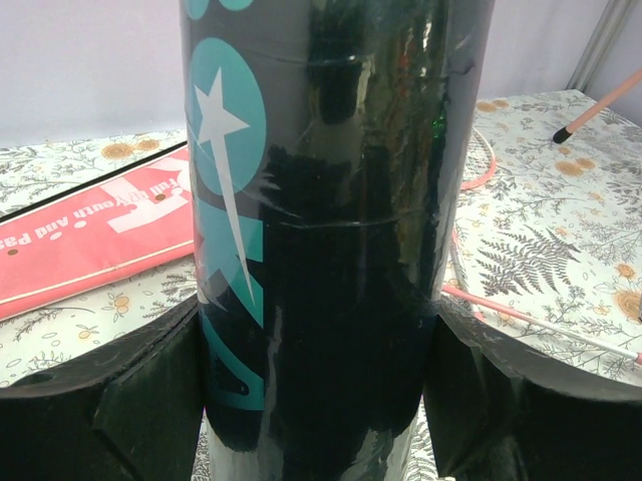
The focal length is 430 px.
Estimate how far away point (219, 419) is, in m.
0.11
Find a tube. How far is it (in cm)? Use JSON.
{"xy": [333, 84], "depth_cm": 7.1}
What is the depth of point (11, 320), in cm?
37.7
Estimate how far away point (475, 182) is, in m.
0.59
